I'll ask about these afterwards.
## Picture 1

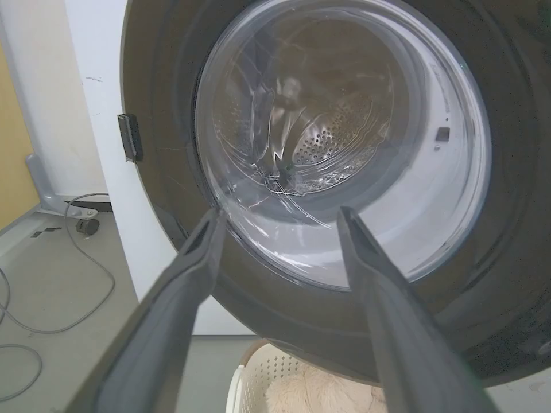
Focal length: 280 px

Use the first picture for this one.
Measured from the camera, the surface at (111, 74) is 0.351 m away.
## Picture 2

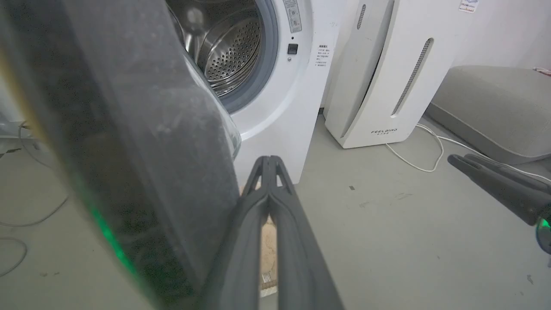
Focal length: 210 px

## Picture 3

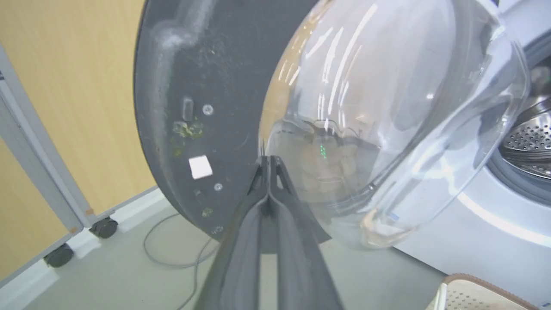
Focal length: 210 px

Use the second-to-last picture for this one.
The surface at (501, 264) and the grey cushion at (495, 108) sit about 0.807 m from each other.
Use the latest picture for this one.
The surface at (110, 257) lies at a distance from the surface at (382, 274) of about 0.777 m.
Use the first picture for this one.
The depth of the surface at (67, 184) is 1.022 m.
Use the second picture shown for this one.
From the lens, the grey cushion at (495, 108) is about 1.009 m away.
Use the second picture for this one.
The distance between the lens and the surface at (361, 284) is 0.548 m.
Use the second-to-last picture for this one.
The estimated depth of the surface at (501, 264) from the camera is 0.618 m.
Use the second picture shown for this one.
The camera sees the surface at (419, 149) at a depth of 1.056 m.
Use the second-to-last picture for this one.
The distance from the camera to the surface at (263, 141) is 0.589 m.
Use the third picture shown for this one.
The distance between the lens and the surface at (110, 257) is 0.605 m.
